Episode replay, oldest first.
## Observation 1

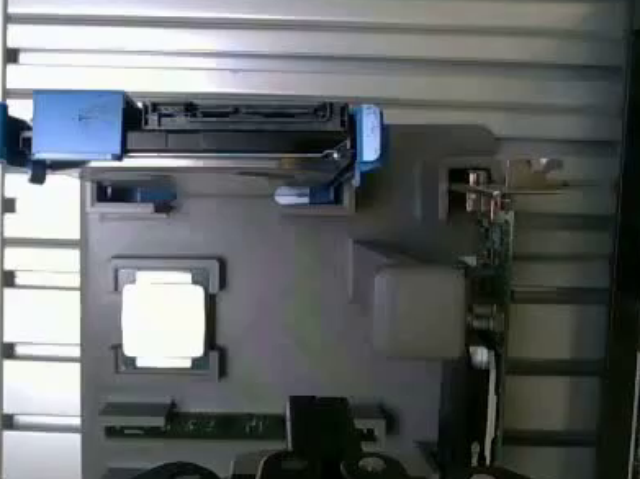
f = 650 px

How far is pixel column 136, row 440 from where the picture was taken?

The depth is 33.7 cm.

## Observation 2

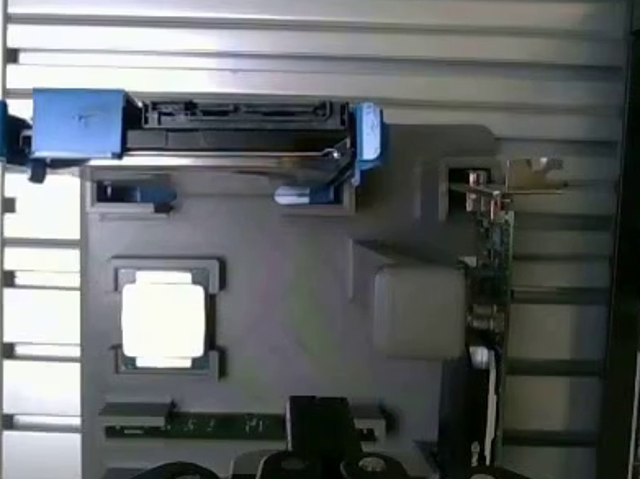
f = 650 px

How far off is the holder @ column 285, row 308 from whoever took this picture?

33.8 cm, roughly.

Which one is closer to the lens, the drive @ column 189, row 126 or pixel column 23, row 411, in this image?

Pretty sure it's the drive @ column 189, row 126.

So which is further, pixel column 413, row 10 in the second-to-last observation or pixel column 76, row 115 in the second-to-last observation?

Pixel column 413, row 10 in the second-to-last observation lies farther out.

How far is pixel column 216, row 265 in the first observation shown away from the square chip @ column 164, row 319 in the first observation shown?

It's about 3.8 cm.

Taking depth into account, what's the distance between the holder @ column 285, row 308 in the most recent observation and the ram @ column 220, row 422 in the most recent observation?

Best guess: 6.9 cm.

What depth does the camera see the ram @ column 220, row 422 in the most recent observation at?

Its depth is about 33.3 cm.

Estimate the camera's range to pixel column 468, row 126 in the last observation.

Somewhere near 34.2 cm.

